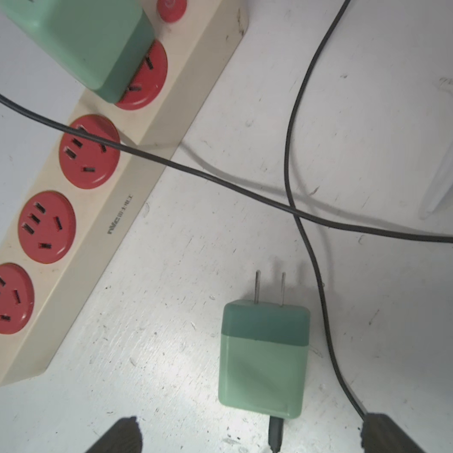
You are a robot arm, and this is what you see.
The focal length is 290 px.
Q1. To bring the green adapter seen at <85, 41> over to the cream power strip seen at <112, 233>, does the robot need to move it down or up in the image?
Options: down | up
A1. down

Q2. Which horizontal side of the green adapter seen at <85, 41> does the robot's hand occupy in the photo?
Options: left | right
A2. right

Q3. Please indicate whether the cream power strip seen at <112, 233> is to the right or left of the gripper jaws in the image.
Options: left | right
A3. left

